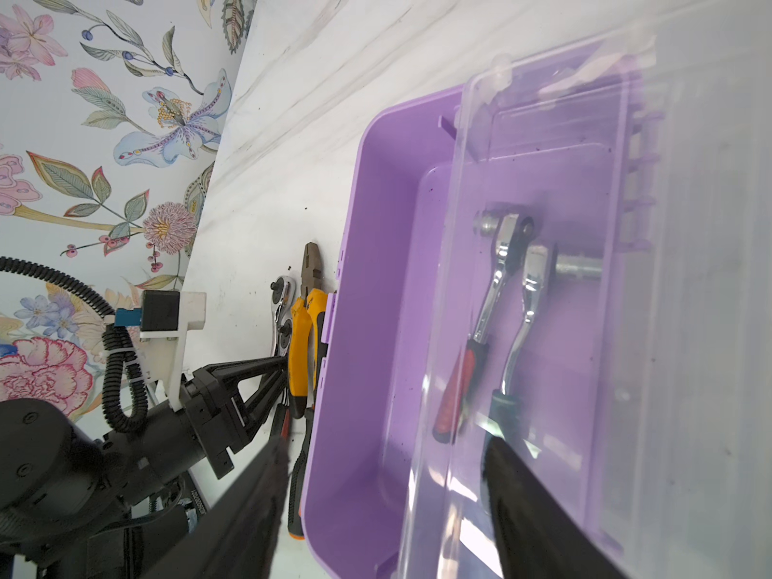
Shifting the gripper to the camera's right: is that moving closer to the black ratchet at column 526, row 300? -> yes
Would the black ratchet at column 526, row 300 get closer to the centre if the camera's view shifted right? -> yes
